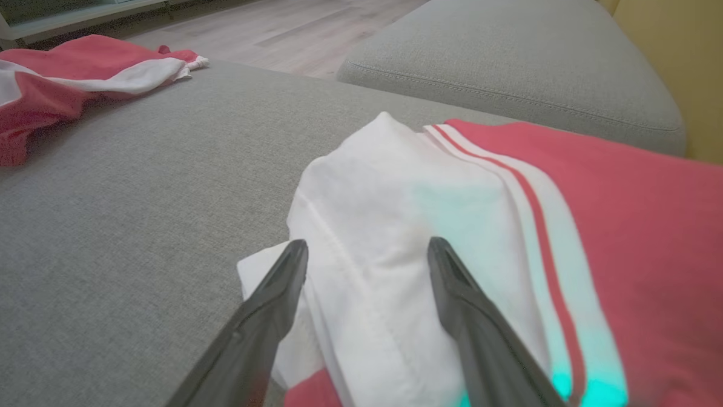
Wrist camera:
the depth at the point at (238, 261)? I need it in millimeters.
Roughly 147 mm

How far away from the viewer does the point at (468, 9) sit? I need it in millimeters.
Roughly 697 mm

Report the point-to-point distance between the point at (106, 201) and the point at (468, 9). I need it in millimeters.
Roughly 788 mm

